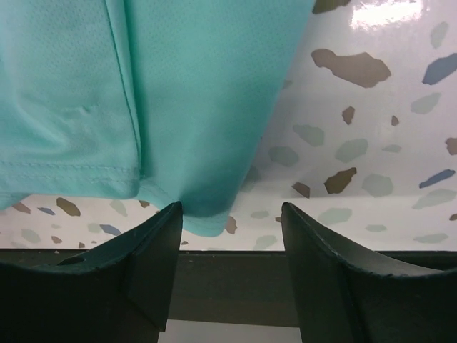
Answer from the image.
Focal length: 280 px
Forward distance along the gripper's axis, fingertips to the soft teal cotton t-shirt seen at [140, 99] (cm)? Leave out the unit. 1.9
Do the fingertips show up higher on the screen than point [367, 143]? no
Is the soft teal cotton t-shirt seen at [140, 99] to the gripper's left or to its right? left
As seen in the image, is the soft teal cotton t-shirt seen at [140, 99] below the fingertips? no
